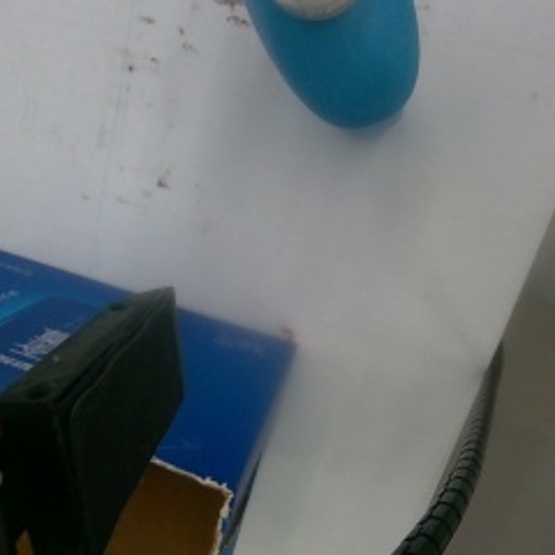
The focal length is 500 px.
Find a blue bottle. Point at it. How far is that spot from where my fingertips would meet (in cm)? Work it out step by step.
Where the fingertips would meet: at (380, 311), depth: about 11.4 cm
Blue bottle: at (343, 42), depth: about 15.2 cm
Ahead = object depth - fingertip depth = 15.2 - 11.4 = 3.8 cm
Right of the fingertips: about -0.8 cm
Down from the fingertips: about -7.9 cm
Distance = sqrt(ahead^2 + right^2 + down^2) = sqrt(3.8^2 + (-0.8)^2 + (-7.9)^2) = 8.8 cm
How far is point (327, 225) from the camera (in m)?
0.344
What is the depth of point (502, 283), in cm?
34.6
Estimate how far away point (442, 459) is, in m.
0.384
